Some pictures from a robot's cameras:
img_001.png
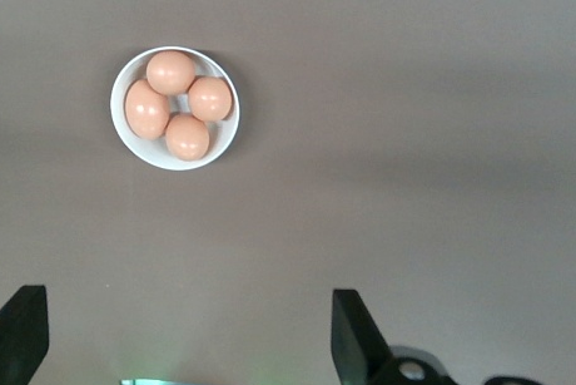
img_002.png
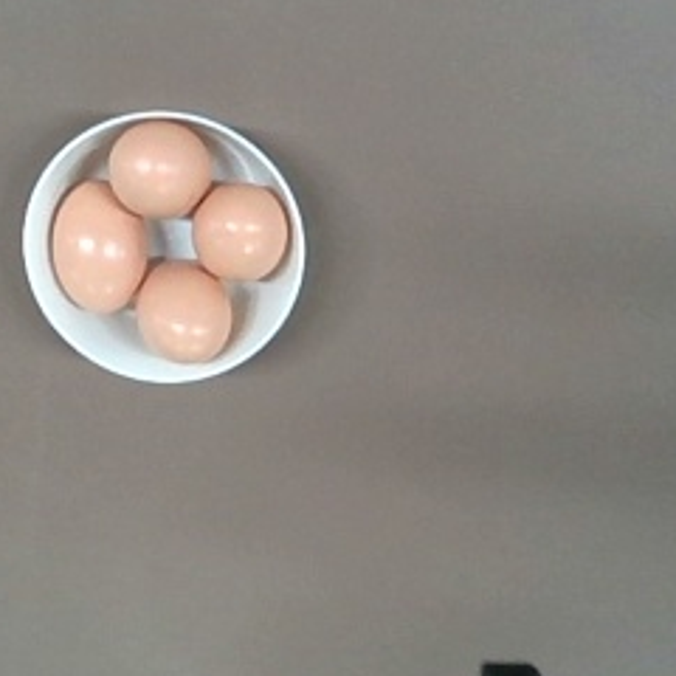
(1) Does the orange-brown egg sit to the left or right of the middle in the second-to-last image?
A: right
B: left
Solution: B
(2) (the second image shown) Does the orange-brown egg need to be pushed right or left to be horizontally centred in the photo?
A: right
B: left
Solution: A
